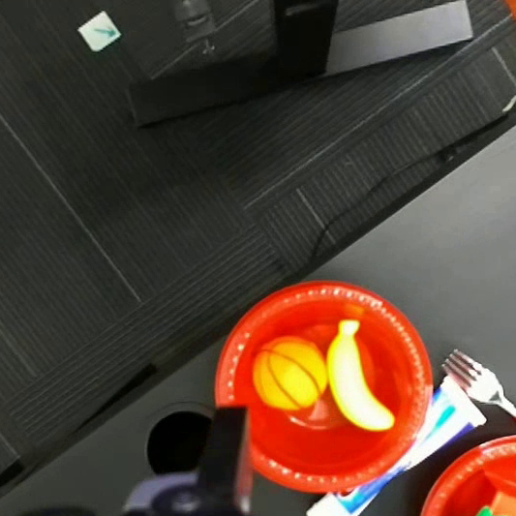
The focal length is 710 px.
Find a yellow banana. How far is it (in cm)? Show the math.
Pixel: (365, 412)
Edges: (337, 336), (372, 430)
Span in the image = sqrt((372 - 337)**2 + (430 - 336)**2) = 100 px
Actual span ~ 8.3 cm
Depth = focal length * actual span / span in the image = 710 * 8.3 / 100 = 58.9 cm
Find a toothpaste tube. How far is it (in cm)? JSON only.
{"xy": [451, 417], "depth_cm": 62.3}
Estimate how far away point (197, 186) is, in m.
1.30
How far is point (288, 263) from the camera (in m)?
1.34
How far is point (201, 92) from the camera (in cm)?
122.3
